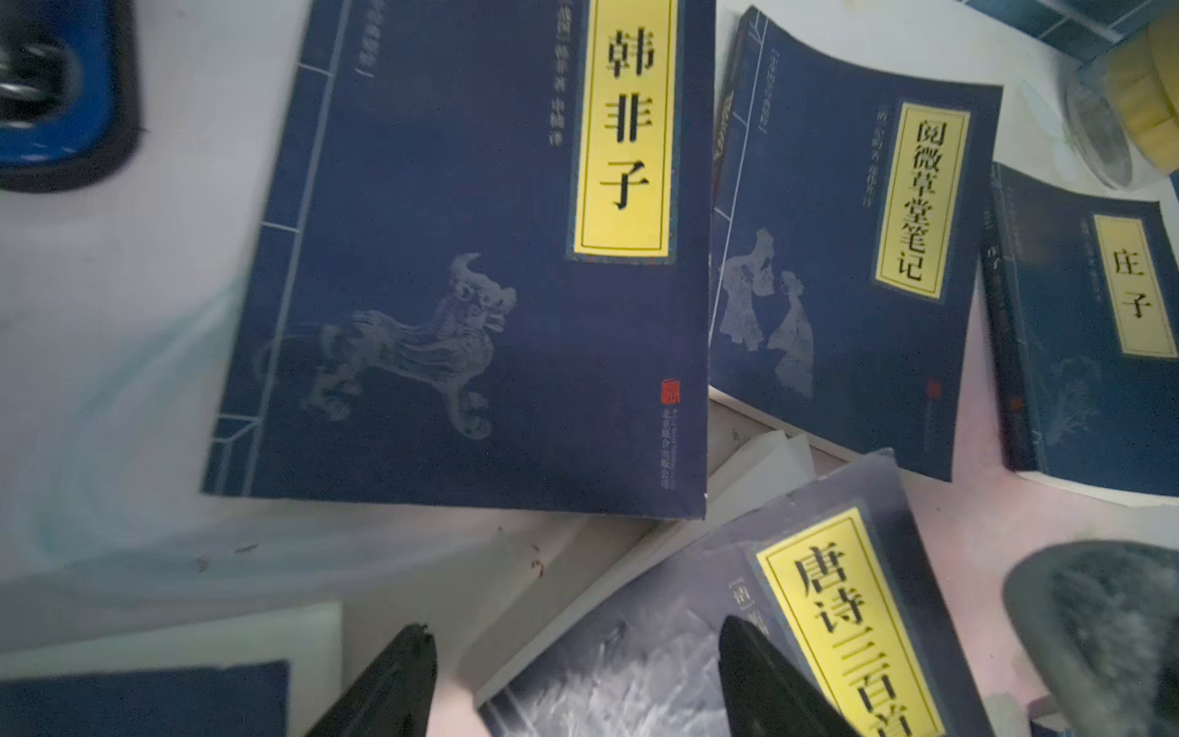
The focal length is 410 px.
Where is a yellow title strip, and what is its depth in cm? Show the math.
Position in the image: (848, 631)
Edge pixels: (805, 657), (901, 619)
Size in the image = sqrt((901 - 805)^2 + (657 - 619)^2) = 103 px
Physical size: about 3.0 cm
Depth = focal length * physical size / size in the image = 410 * 3.0 / 103 = 11.9 cm
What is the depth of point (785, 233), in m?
0.175
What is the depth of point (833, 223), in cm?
18.2
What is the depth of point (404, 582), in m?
0.113
